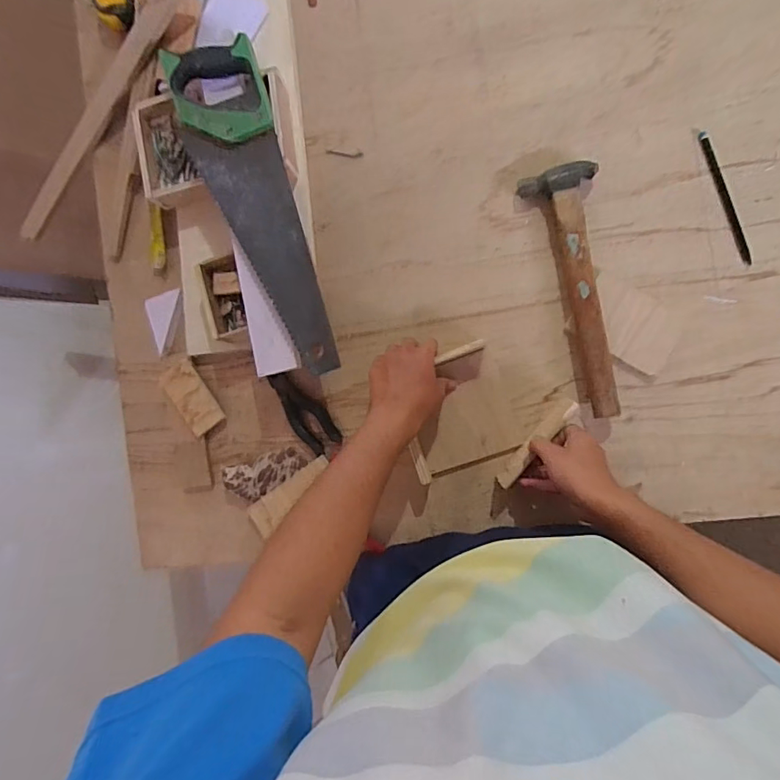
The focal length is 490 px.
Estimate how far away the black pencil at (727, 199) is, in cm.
57.4
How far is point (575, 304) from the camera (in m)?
0.569
